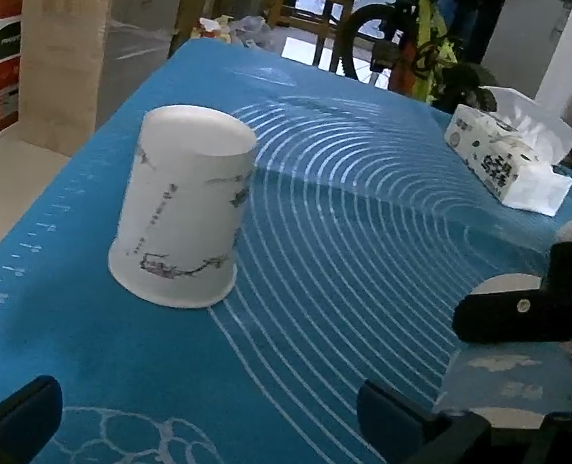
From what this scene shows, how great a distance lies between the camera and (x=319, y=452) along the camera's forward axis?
0.18 metres

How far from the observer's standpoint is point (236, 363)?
205 millimetres

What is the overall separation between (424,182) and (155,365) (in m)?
0.31

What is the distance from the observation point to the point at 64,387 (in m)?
0.17

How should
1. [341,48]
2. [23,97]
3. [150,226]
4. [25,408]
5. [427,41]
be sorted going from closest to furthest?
[25,408]
[150,226]
[23,97]
[427,41]
[341,48]

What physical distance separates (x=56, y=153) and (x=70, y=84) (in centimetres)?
19.3

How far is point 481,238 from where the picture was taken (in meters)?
0.37

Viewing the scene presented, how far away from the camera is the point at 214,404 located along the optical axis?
0.18 meters

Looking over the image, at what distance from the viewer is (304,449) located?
0.18 meters

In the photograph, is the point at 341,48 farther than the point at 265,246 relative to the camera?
Yes

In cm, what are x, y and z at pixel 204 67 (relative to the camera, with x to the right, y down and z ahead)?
(-8.3, -17.8, 50.2)

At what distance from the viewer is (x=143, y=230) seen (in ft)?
0.67

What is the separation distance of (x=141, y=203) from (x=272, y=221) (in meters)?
0.11

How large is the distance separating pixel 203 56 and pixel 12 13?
691 mm

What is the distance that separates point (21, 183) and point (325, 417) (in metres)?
0.98

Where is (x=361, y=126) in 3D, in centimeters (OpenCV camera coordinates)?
(7.7, -10.6, 48.4)

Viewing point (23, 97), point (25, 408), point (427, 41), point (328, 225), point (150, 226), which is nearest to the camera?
point (25, 408)

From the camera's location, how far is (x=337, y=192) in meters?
0.35

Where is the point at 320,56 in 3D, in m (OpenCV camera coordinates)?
(0.184, -0.858, 2.296)

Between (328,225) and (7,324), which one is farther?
(328,225)

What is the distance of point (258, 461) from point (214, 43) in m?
0.54

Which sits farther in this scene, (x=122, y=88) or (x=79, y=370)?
(x=122, y=88)

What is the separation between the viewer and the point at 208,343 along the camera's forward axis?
0.21 metres
